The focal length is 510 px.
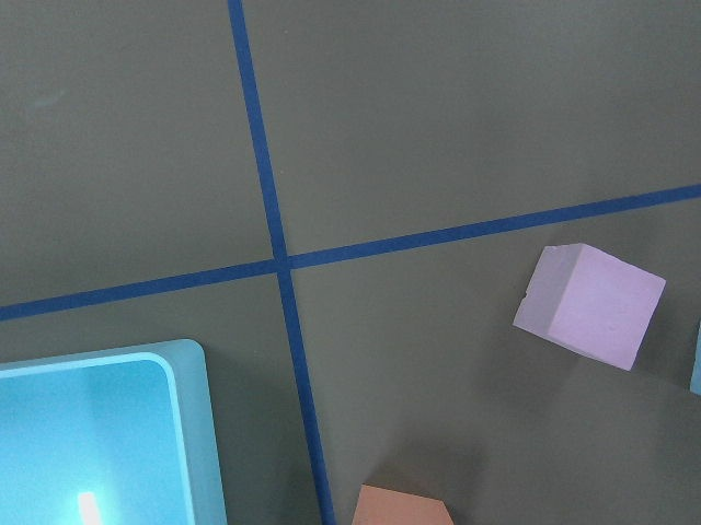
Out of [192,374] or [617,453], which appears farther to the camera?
[617,453]

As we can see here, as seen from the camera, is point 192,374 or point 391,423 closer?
point 192,374

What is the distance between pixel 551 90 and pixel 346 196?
0.562ft

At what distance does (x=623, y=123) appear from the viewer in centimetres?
37.9

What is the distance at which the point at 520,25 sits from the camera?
0.374 m

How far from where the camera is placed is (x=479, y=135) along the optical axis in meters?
0.374

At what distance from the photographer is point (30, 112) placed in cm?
35.9

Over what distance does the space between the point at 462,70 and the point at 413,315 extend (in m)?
0.184

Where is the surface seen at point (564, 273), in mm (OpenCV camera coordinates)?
(140, 6, 333)

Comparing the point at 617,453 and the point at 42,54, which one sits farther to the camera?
the point at 617,453

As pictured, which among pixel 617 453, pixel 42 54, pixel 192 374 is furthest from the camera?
pixel 617 453

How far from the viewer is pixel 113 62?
14.19 inches

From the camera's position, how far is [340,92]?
14.50 inches

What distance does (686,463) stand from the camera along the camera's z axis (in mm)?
389

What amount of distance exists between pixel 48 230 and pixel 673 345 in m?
0.469

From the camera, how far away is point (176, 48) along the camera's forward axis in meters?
0.362

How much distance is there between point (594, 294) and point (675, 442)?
0.165 metres

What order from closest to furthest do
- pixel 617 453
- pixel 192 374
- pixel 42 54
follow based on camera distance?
1. pixel 192 374
2. pixel 42 54
3. pixel 617 453

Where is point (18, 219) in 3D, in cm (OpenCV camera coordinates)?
(-23.7, -3.2, 36.1)

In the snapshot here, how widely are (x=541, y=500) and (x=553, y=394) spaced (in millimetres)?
81

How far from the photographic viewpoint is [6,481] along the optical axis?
364 millimetres

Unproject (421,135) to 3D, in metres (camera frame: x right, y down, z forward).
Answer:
(0.052, -0.095, 0.372)

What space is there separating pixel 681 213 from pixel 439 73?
0.212 metres
